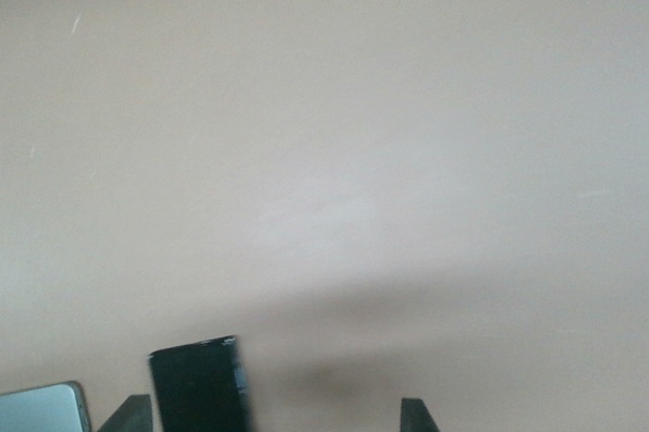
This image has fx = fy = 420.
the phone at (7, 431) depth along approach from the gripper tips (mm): 167
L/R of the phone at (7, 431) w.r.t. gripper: left
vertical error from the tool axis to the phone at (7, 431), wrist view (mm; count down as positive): 105
